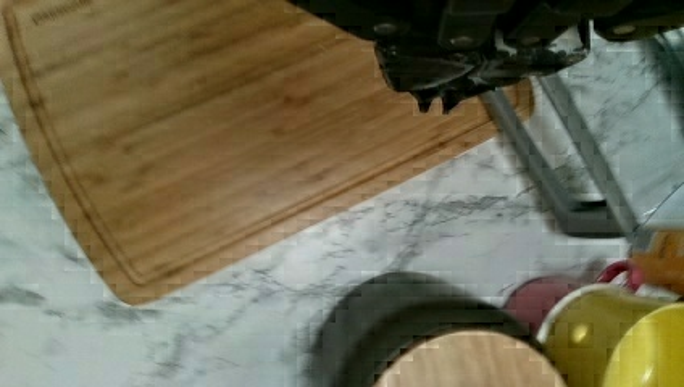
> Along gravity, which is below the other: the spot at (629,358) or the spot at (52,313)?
spot at (52,313)
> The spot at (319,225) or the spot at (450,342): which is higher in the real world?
spot at (450,342)
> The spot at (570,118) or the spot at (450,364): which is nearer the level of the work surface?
spot at (570,118)
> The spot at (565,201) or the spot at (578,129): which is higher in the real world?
spot at (578,129)
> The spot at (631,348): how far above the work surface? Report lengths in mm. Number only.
131
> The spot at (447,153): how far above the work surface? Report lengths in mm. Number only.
16
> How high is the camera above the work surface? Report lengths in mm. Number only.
443
